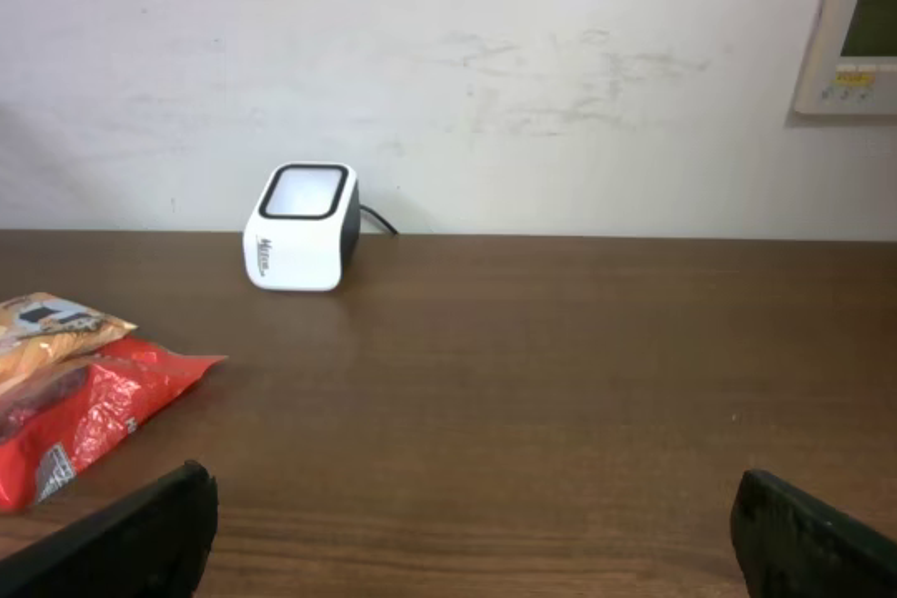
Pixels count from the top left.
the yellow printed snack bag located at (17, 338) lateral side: left
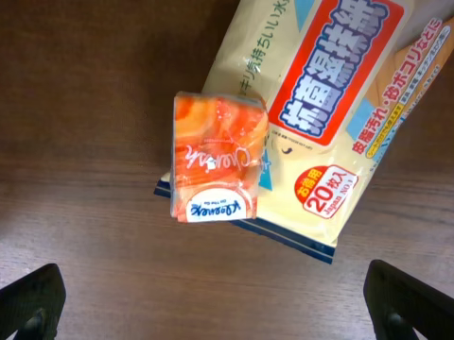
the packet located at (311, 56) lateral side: right
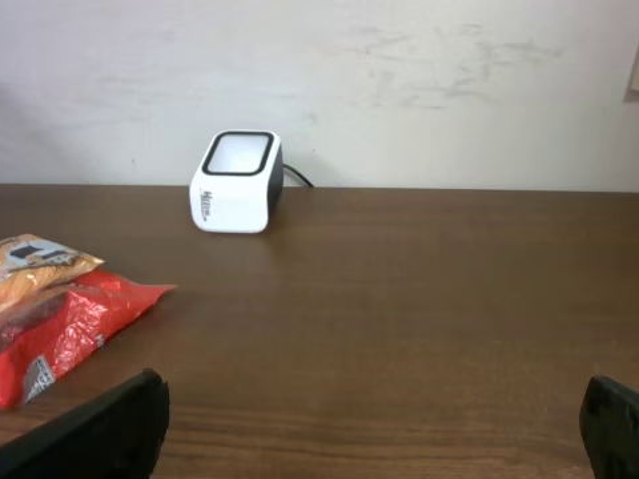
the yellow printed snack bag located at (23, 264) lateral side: left
